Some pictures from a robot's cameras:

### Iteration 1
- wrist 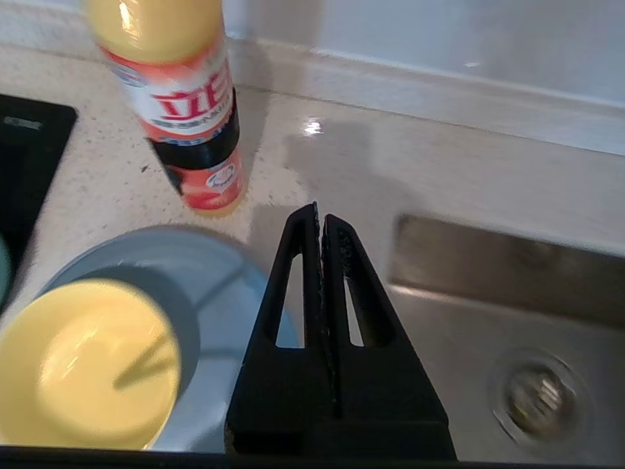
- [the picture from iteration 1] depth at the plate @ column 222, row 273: 318 mm
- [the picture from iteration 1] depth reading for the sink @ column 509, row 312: 554 mm

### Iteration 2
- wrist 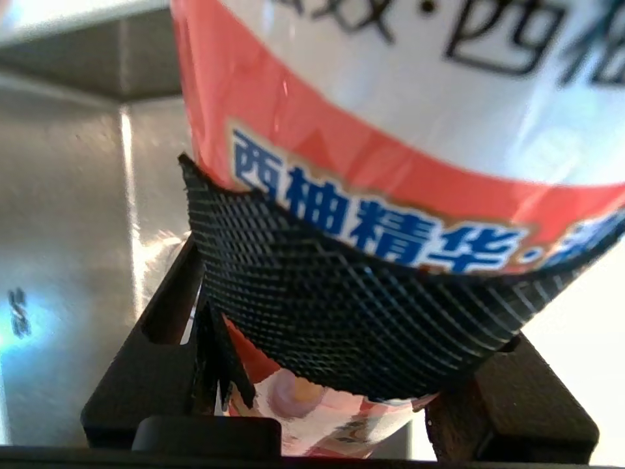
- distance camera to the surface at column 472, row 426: 79 mm
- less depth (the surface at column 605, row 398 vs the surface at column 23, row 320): the surface at column 605, row 398
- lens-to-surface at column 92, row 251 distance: 490 mm
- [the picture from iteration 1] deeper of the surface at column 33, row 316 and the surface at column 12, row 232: the surface at column 12, row 232
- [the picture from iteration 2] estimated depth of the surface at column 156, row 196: 535 mm
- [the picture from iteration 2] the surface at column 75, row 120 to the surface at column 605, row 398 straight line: 528 mm
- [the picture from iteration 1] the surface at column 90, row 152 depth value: 341 mm
